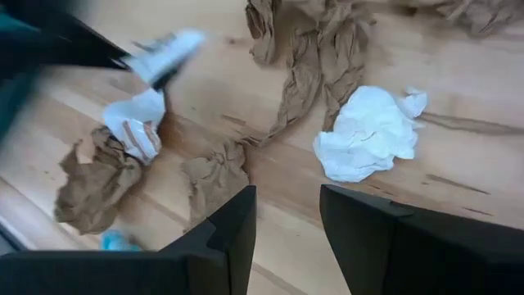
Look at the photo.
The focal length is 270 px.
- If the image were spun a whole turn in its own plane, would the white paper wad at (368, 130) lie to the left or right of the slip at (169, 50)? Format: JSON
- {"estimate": "right"}
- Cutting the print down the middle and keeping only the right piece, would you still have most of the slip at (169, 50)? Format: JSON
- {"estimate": "no"}
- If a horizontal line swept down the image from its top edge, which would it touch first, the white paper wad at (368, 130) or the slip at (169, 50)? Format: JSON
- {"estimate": "the slip"}
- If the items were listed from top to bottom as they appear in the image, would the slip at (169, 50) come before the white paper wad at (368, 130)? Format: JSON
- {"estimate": "yes"}
